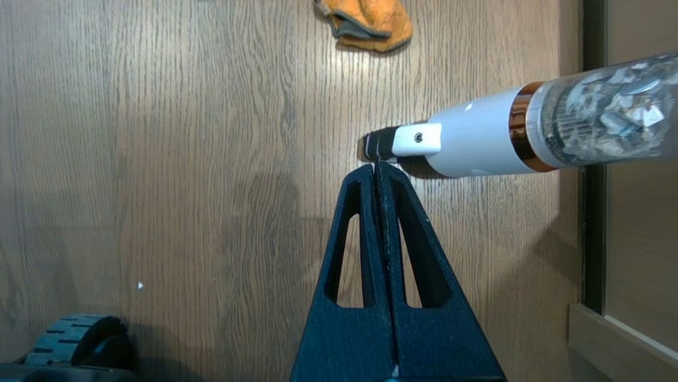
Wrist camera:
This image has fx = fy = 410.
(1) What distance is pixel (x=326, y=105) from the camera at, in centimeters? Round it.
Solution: Approximately 54 cm.
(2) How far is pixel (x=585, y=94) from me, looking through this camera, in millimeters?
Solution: 284 mm from the camera.
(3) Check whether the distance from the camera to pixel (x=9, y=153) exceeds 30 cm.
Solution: Yes
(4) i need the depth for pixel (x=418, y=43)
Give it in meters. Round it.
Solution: Somewhere near 0.54 m.
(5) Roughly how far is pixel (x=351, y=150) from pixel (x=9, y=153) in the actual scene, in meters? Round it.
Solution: About 0.47 m, straight-line.
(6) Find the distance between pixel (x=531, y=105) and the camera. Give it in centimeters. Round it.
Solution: About 32 cm from the camera.
